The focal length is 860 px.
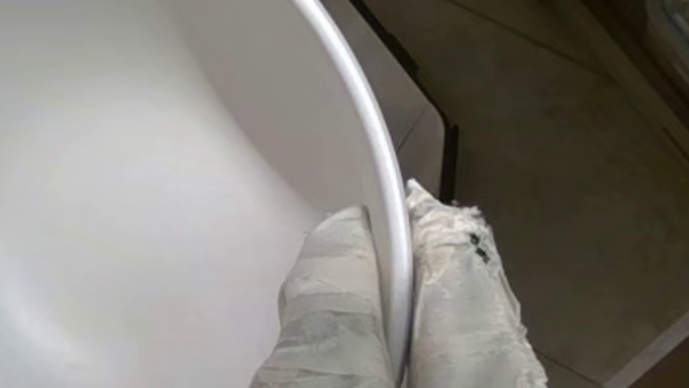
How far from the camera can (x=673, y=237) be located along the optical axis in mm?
1044

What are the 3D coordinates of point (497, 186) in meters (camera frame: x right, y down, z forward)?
(0.190, -0.007, 1.081)

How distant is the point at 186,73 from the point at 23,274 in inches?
2.06

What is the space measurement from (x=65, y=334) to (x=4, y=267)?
0.02 m

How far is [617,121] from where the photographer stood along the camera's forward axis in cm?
105.6

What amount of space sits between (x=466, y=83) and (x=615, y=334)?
0.36 m

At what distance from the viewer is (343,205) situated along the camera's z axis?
13.8cm

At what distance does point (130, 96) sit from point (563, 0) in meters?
0.90

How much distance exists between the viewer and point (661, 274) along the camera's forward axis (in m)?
1.05

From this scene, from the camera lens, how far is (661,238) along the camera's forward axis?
104.6 centimetres

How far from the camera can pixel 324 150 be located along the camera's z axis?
0.14 meters

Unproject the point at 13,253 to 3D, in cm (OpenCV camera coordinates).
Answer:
(-6.4, 1.2, 16.4)

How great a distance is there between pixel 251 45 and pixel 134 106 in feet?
0.11

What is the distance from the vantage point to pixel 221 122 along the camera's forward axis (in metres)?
0.15

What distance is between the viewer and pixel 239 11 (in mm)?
130

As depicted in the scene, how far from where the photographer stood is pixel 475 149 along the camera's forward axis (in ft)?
3.55

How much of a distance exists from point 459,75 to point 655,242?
316 millimetres

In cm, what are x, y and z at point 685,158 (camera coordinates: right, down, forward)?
(37.7, -3.7, 96.0)
